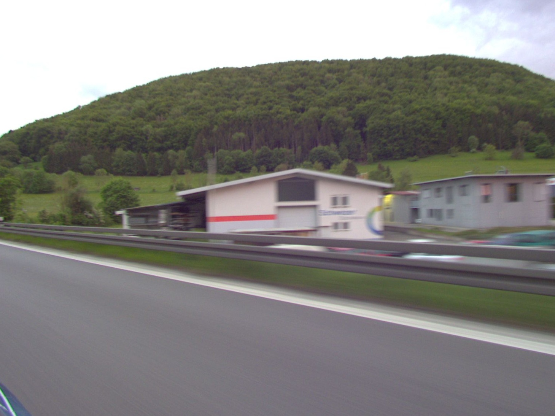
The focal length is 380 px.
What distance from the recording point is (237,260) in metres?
9.21

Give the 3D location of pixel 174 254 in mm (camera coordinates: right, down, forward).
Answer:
(-2893, 1274, 10913)

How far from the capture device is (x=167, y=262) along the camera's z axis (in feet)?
34.7

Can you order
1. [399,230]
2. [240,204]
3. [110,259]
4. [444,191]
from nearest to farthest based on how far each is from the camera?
[110,259]
[240,204]
[444,191]
[399,230]

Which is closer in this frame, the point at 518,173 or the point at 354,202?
the point at 354,202

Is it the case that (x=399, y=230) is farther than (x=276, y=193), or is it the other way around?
(x=399, y=230)

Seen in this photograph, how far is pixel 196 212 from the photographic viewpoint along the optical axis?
58547 millimetres

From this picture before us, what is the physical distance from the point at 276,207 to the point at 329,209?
6.32 meters

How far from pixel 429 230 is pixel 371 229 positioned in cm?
1250

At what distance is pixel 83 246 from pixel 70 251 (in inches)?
41.5

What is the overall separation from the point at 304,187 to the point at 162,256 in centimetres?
3450

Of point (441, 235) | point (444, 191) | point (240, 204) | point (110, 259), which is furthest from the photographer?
point (444, 191)

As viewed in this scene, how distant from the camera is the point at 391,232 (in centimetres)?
6339

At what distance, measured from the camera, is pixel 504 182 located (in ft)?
161

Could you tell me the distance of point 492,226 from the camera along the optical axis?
4880 centimetres

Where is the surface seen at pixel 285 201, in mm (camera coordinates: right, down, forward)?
(1034, -774, 44465)

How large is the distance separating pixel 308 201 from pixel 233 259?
3641cm

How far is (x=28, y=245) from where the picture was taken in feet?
64.9

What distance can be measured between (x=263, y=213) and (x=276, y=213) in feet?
5.64

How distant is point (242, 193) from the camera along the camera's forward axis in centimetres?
4395

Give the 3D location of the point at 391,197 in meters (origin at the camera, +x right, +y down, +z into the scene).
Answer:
(23.78, -2.01, 77.42)

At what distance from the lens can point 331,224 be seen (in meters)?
44.9
